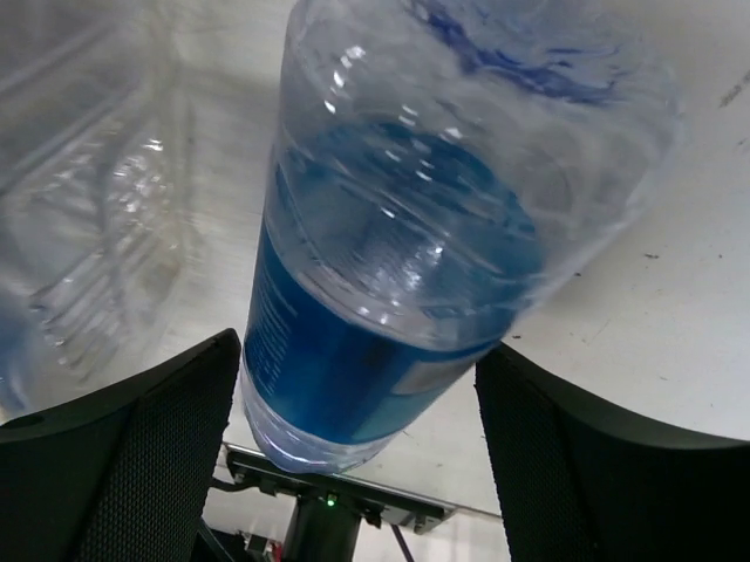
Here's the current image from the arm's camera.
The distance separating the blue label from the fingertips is 1.5 in.
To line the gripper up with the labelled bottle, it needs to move 1.1 in to the right.
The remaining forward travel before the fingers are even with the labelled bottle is 0.5 in.
